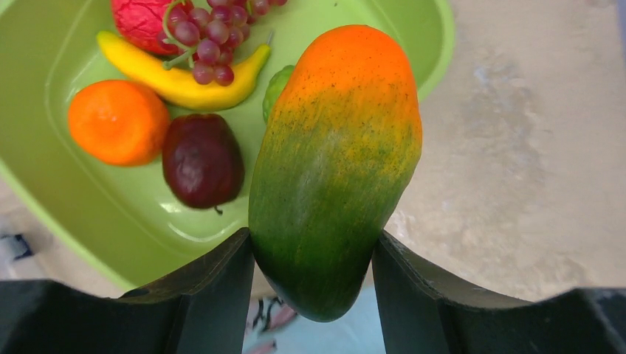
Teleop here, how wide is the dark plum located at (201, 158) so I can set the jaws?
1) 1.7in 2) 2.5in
2
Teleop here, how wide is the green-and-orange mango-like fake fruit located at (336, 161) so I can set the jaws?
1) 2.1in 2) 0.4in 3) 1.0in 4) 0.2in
1
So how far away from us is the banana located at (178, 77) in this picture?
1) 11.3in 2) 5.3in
1
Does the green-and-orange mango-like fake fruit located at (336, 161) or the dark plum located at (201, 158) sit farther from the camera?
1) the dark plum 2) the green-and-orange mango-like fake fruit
1
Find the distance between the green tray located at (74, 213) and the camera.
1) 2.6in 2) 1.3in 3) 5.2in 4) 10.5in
4
